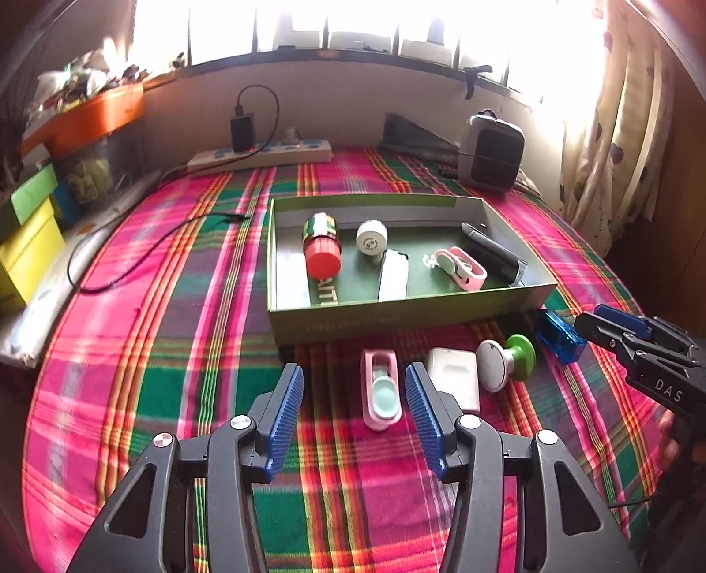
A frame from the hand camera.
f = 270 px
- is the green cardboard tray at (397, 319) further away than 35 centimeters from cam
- No
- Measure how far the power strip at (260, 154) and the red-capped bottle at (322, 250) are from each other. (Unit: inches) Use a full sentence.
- Taking depth into account, the power strip at (260, 154) and the red-capped bottle at (322, 250) are 12.1 inches apart.
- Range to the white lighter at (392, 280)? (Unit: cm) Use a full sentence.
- The white lighter at (392, 280) lies at roughly 20.7 centimeters from the camera.
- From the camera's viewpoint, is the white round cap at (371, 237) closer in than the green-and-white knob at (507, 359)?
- No
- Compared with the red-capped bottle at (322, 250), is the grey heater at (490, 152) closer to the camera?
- No
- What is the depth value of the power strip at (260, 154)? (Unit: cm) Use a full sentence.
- The range from the camera to the power strip at (260, 154) is 38.8 centimeters.
